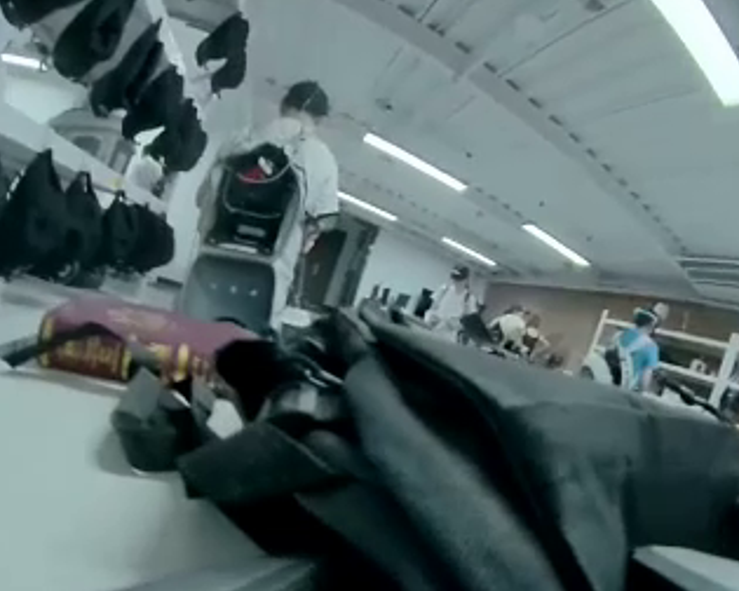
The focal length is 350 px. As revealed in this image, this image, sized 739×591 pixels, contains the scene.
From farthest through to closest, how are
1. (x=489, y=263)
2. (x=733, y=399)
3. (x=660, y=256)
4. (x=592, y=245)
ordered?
(x=489, y=263) → (x=592, y=245) → (x=660, y=256) → (x=733, y=399)

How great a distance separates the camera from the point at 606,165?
9.317 ft

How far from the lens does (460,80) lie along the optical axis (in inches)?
99.38

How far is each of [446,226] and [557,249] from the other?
1748mm

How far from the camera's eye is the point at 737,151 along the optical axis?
1.66 meters

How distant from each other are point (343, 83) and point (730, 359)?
16.592ft

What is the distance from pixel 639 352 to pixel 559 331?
2358 millimetres

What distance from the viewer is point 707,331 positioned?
9.808ft

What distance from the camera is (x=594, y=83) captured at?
2088 mm

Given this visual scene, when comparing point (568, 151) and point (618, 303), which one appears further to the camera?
point (618, 303)

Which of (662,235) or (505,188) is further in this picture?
(505,188)

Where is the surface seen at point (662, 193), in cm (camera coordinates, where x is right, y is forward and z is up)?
(268.3, 267.0, 116.7)

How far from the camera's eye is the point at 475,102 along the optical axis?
300.7cm

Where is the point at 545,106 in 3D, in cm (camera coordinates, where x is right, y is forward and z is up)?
(131.1, 261.2, 163.5)

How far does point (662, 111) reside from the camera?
74.53 inches

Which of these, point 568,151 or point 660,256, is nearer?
point 568,151

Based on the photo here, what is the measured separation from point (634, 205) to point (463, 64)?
2.20 metres

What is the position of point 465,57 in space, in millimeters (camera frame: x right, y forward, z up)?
(592, 2496, 1833)

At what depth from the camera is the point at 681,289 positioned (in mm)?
3407

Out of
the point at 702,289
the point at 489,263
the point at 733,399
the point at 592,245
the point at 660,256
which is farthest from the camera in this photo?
the point at 489,263

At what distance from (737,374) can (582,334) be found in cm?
210.5

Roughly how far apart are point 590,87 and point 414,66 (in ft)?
4.79

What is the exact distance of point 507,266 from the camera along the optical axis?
5396mm
